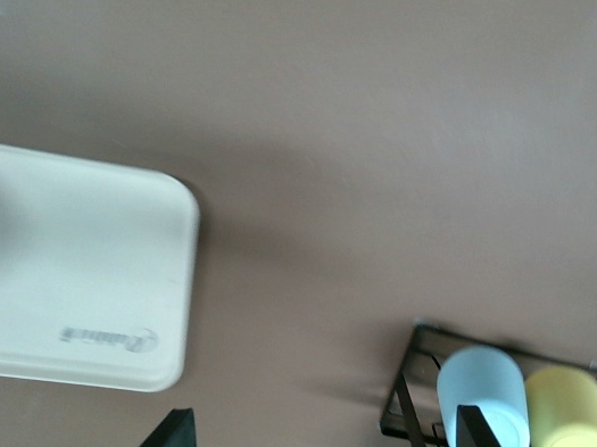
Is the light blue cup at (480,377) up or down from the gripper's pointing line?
down
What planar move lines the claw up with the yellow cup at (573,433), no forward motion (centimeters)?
right by 17.1; down by 8.9
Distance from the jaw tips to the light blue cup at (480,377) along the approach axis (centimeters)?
19.4
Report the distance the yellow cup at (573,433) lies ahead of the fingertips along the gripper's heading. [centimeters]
15.3
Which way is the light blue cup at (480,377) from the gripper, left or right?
right
